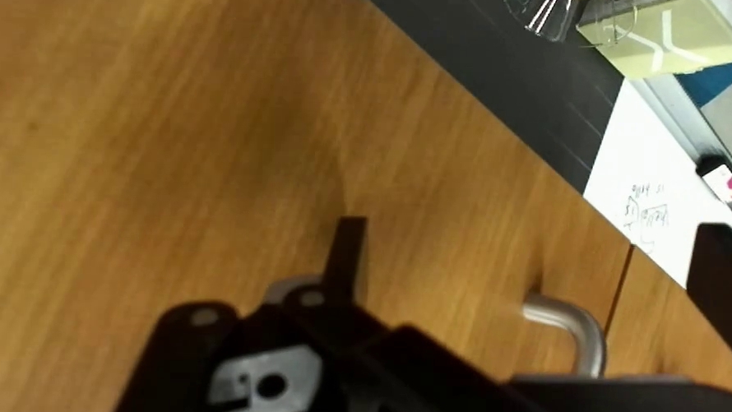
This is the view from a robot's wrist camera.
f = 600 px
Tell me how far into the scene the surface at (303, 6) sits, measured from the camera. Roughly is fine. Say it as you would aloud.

sixteen centimetres

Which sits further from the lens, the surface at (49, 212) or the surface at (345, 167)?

the surface at (345, 167)

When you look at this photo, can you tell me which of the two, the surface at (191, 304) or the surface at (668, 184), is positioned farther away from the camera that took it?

the surface at (668, 184)

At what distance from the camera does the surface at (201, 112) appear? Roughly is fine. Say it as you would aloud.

fifteen centimetres

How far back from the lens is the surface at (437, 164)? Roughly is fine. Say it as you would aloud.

nineteen centimetres

